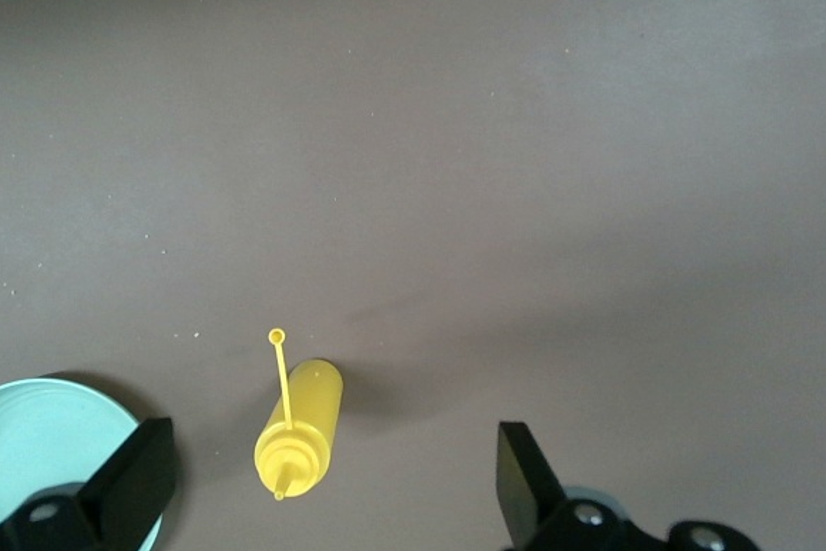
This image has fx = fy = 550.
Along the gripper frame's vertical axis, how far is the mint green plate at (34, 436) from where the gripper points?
Down 15.3 cm
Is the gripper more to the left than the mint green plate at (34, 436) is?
No
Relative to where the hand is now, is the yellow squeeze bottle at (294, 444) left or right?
Left
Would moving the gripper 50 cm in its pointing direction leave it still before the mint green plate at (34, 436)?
No
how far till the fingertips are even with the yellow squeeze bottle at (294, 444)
About 16.1 cm
